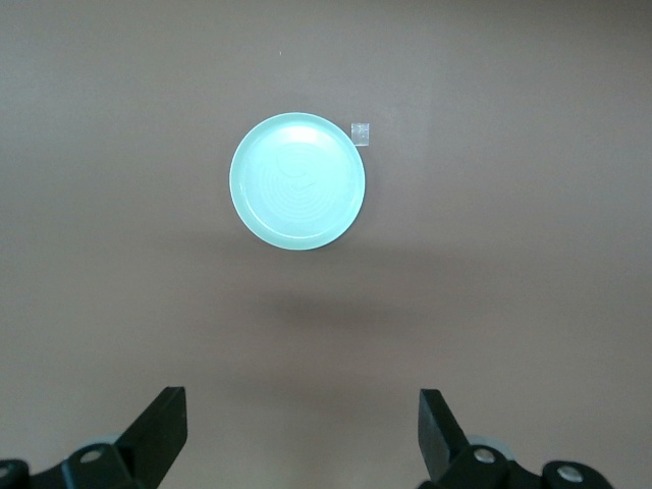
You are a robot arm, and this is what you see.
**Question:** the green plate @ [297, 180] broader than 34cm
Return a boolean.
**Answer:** False

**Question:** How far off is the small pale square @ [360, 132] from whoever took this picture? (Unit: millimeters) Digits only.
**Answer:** 536

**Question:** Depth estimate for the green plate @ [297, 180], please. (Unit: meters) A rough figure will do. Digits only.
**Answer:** 0.55

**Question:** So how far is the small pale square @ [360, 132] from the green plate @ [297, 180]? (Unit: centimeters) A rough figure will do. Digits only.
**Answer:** 11

